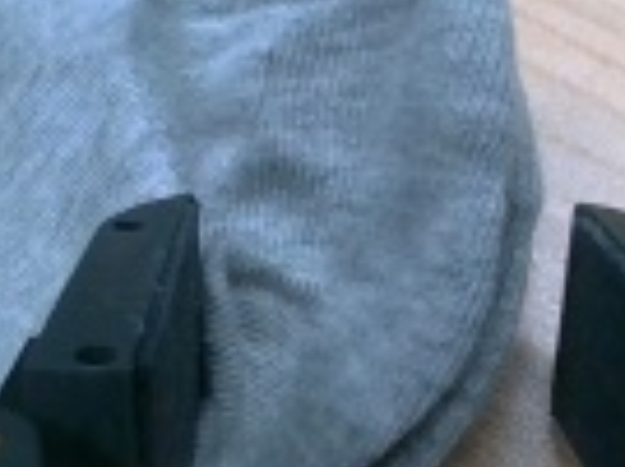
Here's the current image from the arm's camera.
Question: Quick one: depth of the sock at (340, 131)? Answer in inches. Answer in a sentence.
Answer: Looking through the camera, the sock at (340, 131) is about 4 inches away.

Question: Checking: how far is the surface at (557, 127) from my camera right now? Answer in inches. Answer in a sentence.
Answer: In this image, the depth of the surface at (557, 127) is roughly 5 inches.

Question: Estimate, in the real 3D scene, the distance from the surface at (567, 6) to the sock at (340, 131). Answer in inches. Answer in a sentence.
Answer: Measured point to point, the surface at (567, 6) and the sock at (340, 131) are 2 inches apart.

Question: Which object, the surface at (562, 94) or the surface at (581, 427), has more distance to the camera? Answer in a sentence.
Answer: Between the surface at (581, 427) and the surface at (562, 94), the one that lies farther from the camera is the surface at (562, 94).

